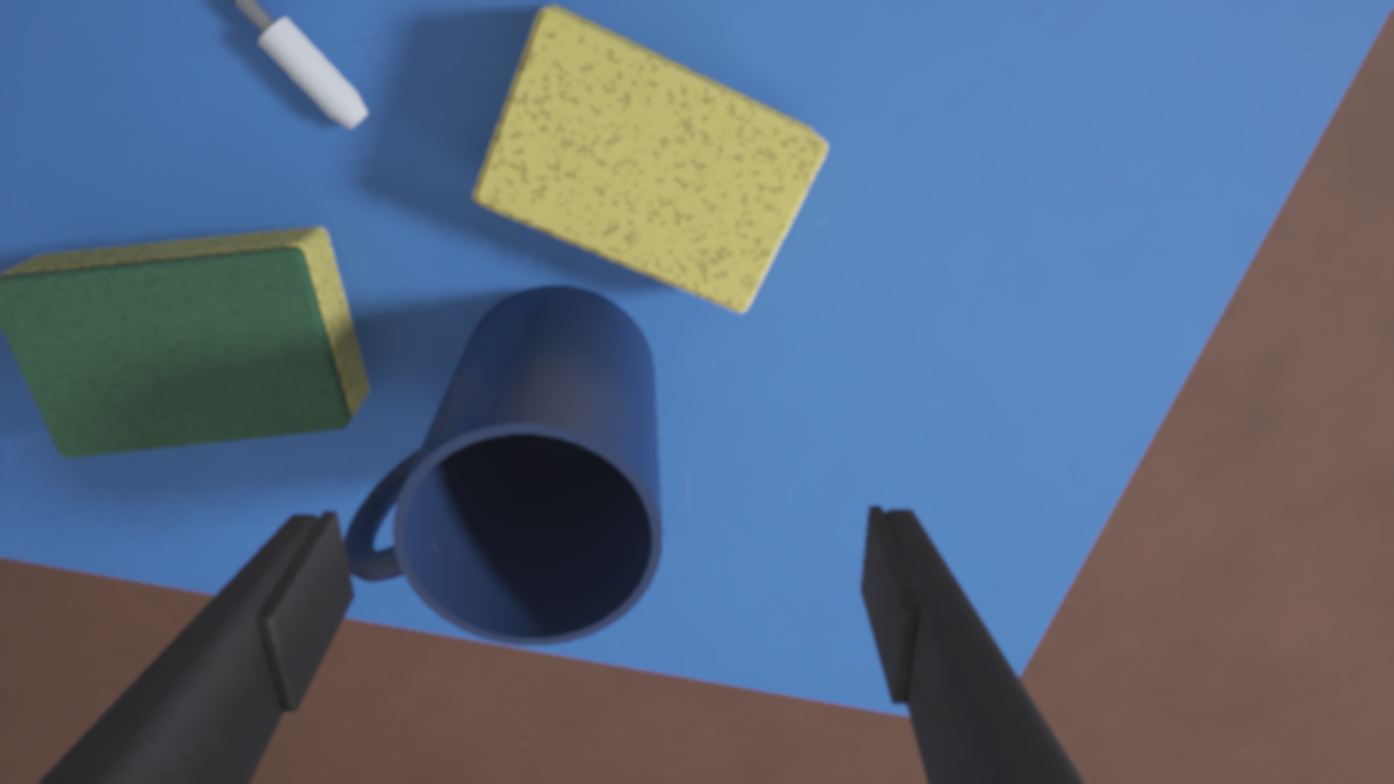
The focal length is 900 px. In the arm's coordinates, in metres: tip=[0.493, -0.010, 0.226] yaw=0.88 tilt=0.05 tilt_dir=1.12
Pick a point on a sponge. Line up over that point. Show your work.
Sponge: pixel (645, 160)
Spot straight below the gripper: (624, 189)
Error right in the picture ≈ 0.007 m
Error up in the picture ≈ 0.010 m
Picture right, in the arm's axes = (cos(yaw), sin(yaw)) = (cos(0.88), sin(0.88)) = (0.637, 0.771)
Picture up, in the arm's axes = (-sin(yaw), cos(yaw)) = (-0.771, 0.637)
Move = error right · picture right + error up · picture up = 0.007 · (0.637, 0.771) + 0.010 · (-0.771, 0.637) = (-0.003, 0.012) m
Goal = tip + move = (0.493, -0.010) + (-0.003, 0.012) = (0.490, 0.002) m
Length of the move = √((-0.003)² + 0.012²) = 0.012 m
Lined up before moving (within 0.02 m)? 0.012 < 0.02, so yes
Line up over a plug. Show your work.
Plug: pixel (306, 64)
Spot straight below the gripper: (624, 189)
Error right in the picture ≈ -0.102 m
Error up in the picture ≈ 0.037 m
Picture right, in the arm's axes = (cos(yaw), sin(yaw)) = (cos(0.88), sin(0.88)) = (0.637, 0.771)
Picture up, in the arm's axes = (-sin(yaw), cos(yaw)) = (-0.771, 0.637)
Move = error right · picture right + error up · picture up = -0.102 · (0.637, 0.771) + 0.037 · (-0.771, 0.637) = (-0.094, -0.055) m
Goal = tip + move = (0.493, -0.010) + (-0.094, -0.055) = (0.399, -0.065) m
Length of the move = √((-0.094)² + (-0.055)²) = 0.109 m
Lined up before moving (within 0.02 m)? 0.109 ≥ 0.02, so no
